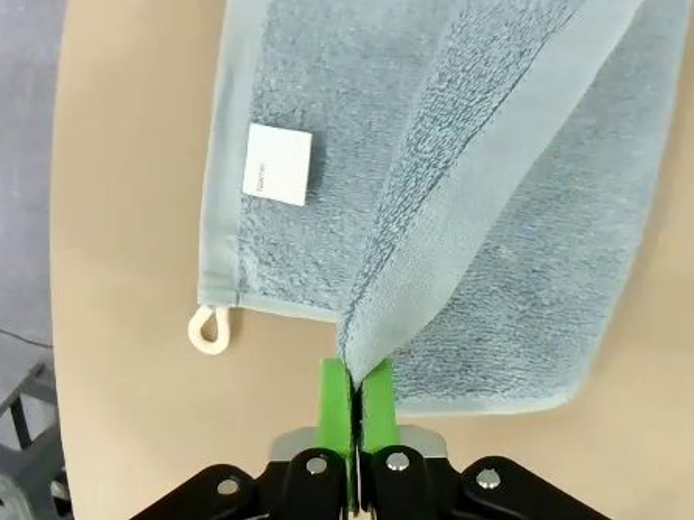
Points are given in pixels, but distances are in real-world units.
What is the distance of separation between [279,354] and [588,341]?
0.482 ft

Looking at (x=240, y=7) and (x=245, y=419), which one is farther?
(x=245, y=419)

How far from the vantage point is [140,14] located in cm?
23.3

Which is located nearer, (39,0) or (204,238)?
(204,238)

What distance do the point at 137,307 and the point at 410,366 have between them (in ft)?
0.474

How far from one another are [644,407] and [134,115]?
0.284 metres

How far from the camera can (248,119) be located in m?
0.237

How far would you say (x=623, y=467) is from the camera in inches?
10.07

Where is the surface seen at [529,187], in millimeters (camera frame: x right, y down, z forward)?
(74, -29, 218)

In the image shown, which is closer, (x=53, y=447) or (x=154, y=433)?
(x=154, y=433)

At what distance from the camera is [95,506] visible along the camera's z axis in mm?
350

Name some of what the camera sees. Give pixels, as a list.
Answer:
- blue towel [467,94]

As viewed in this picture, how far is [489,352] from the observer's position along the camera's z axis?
0.799 ft

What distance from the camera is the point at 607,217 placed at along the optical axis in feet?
0.716

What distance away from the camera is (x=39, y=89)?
1243 millimetres

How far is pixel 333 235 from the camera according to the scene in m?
0.246

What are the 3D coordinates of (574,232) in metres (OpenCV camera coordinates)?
(0.095, -0.011, 0.222)

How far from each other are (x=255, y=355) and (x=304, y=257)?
0.060m
